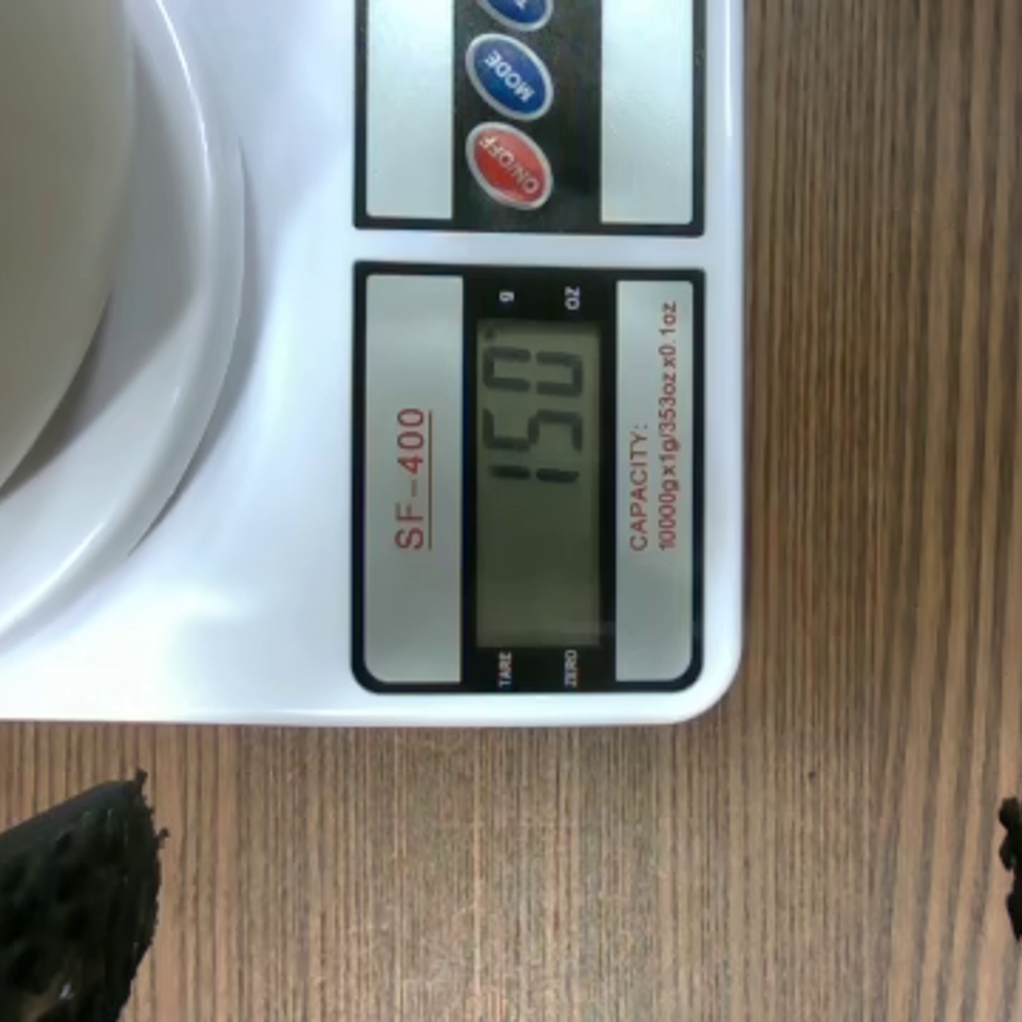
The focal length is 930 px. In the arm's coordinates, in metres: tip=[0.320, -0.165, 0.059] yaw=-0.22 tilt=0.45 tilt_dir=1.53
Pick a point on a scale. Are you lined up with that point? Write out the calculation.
Scale: at (367, 509)
Spot straight below the gripper: (630, 719)
Gap right in the picture ≈ -0.042 m
Gap up in the picture ≈ 0.034 m
Picture right, in the arm's axes = (cos(yaw), sin(yaw)) = (cos(-0.22), sin(-0.22)) = (0.976, -0.218)
Picture up, in the arm's axes = (-sin(yaw), cos(yaw)) = (0.218, 0.976)
Move = gap right × picture right + gap up × picture up = -0.042 × (0.976, -0.218) + 0.034 × (0.218, 0.976) = (-0.034, 0.042) m
Goal = tip + move = (0.320, -0.165) + (-0.034, 0.042) = (0.286, -0.123) m
Length of the move = √((-0.034)² + 0.042²) = 0.054 m
Lined up (within 0.02 m)? 0.054 ≥ 0.02, so no
